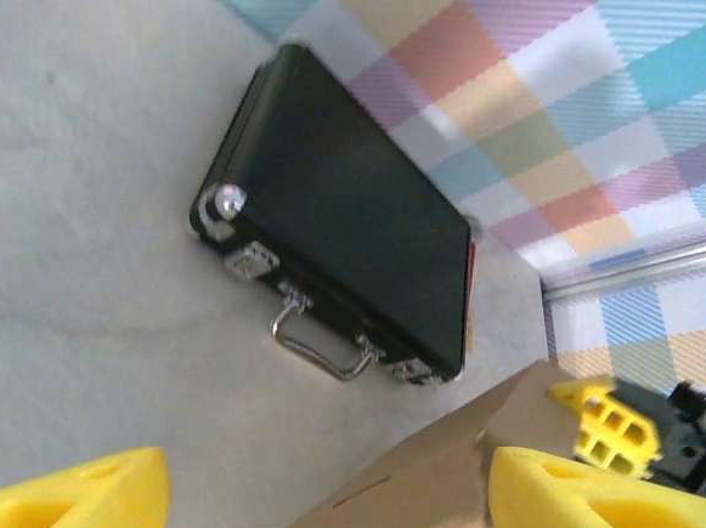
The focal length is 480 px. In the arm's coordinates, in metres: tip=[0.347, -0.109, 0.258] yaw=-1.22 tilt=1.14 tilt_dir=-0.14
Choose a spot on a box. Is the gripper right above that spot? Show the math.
Box: pixel (394, 522)
Where the gripper would land: (1, 512)
Offset right in the picture ~ 0.107 m
Offset up in the picture ~ -0.006 m
Picture right, in the arm's axes = (cos(yaw), sin(yaw)) = (cos(-1.22), sin(-1.22)) = (0.344, -0.939)
Picture up, in the arm's axes = (-sin(yaw), cos(yaw)) = (0.939, 0.344)
Move = offset right * picture right + offset up * picture up = 0.107 * (0.344, -0.939) + (-0.006) * (0.939, 0.344) = (0.031, -0.103) m
Goal = tip + move = (0.347, -0.109) + (0.031, -0.103) = (0.378, -0.212) m
Distance to move = sqrt(0.031**2 + (-0.103)**2) = 0.108 m
Lined up (within 0.02 m)? 0.108 >= 0.02, so no
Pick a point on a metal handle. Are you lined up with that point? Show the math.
Metal handle: pixel (315, 340)
Where the gripper would land: (1, 512)
Offset right in the picture ~ 0.204 m
Offset up in the picture ~ 0.145 m
Picture right, in the arm's axes = (cos(yaw), sin(yaw)) = (cos(-1.22), sin(-1.22)) = (0.344, -0.939)
Picture up, in the arm's axes = (-sin(yaw), cos(yaw)) = (0.939, 0.344)
Move = offset right * picture right + offset up * picture up = 0.204 * (0.344, -0.939) + 0.145 * (0.939, 0.344) = (0.206, -0.142) m
Goal = tip + move = (0.347, -0.109) + (0.206, -0.142) = (0.553, -0.251) m
Distance to move = sqrt(0.206**2 + (-0.142)**2) = 0.250 m
Lined up (within 0.02 m)? 0.250 >= 0.02, so no
